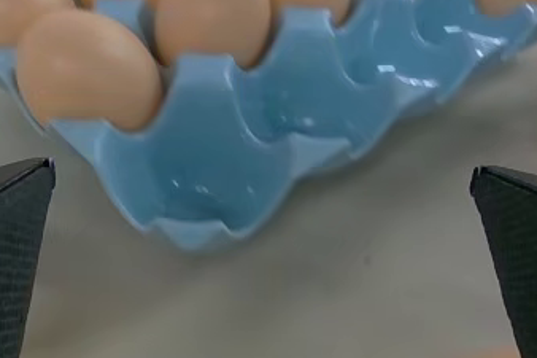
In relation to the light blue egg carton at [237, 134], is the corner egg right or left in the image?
left
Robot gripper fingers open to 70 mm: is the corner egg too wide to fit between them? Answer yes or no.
No
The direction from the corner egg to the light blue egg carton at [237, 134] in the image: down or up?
down
